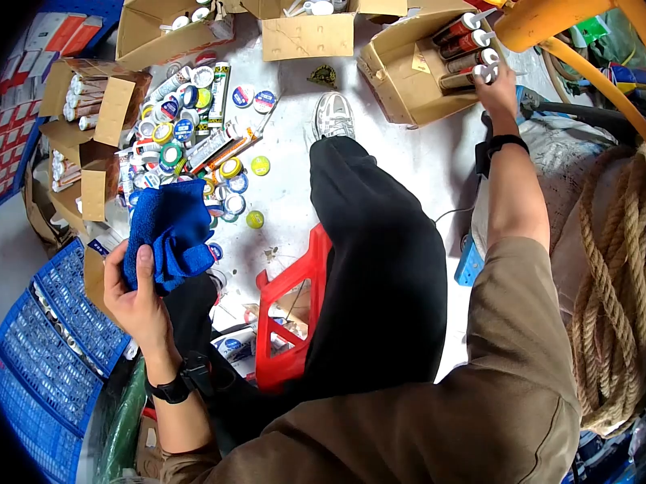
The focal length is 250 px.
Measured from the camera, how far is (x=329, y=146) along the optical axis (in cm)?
47.6

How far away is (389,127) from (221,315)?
1.01 metres

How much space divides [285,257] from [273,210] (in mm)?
182

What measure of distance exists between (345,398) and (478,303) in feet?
0.66

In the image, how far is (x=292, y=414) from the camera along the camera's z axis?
27.5 centimetres

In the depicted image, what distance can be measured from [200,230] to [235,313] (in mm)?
847

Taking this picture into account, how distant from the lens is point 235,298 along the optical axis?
100.0 centimetres

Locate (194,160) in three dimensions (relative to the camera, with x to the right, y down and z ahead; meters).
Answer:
(-0.389, -0.240, 0.645)

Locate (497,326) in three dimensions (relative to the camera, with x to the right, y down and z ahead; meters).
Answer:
(0.162, 0.081, 0.181)

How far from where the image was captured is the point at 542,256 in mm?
192

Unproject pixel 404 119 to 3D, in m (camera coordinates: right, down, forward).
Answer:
(0.170, -0.265, 0.467)

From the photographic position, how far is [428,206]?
2.604ft

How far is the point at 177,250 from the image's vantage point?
23.6cm

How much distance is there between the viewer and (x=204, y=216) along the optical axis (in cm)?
30.6

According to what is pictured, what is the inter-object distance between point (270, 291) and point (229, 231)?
264 mm

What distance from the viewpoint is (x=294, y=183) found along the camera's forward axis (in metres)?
0.77

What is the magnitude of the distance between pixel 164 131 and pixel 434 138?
832mm

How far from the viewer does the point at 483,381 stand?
145 millimetres
